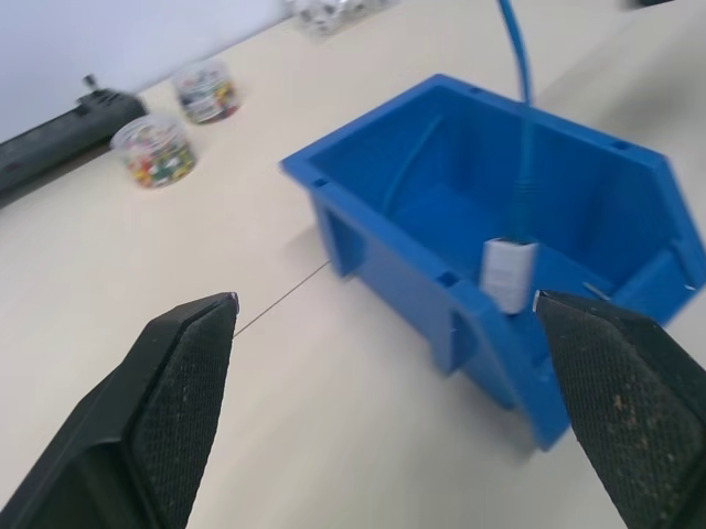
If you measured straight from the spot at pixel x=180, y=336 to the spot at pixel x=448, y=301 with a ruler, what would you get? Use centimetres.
approx. 12.6 cm
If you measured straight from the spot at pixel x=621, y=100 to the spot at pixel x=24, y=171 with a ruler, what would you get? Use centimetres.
approx. 54.0 cm
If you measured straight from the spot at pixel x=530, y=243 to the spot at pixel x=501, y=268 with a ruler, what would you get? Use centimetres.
approx. 2.0 cm
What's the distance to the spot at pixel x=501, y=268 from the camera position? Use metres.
approx. 0.235 m
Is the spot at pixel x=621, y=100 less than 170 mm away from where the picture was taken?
no
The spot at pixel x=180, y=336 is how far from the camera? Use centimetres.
approx. 7.5 cm
